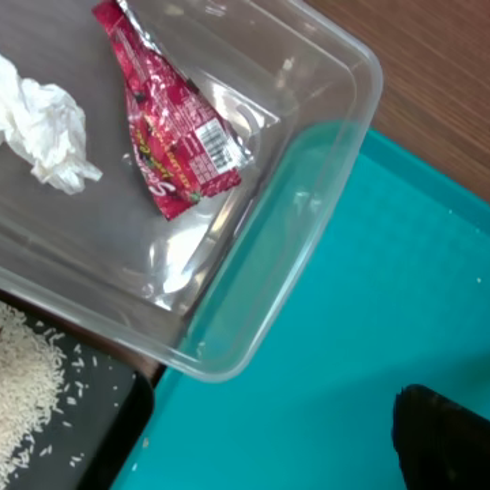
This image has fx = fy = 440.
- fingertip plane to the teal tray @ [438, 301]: 22.6 cm.
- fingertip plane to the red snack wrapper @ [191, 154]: 21.1 cm.
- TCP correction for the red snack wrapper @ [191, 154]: 0.4 cm right, then 0.0 cm up.
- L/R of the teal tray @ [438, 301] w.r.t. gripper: Right.
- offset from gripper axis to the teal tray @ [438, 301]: 20.3 cm right, then 12.2 cm down.
